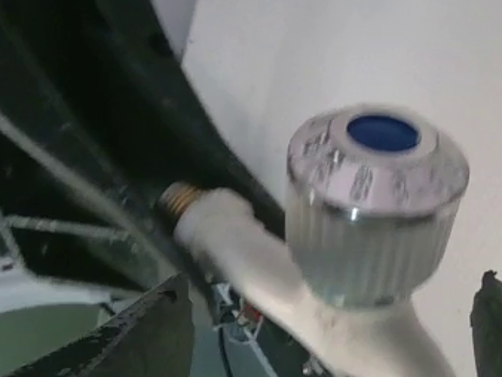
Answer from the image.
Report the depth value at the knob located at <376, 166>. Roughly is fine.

It's about 13 cm away.

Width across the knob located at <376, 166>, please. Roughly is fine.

My estimate is 3 cm.

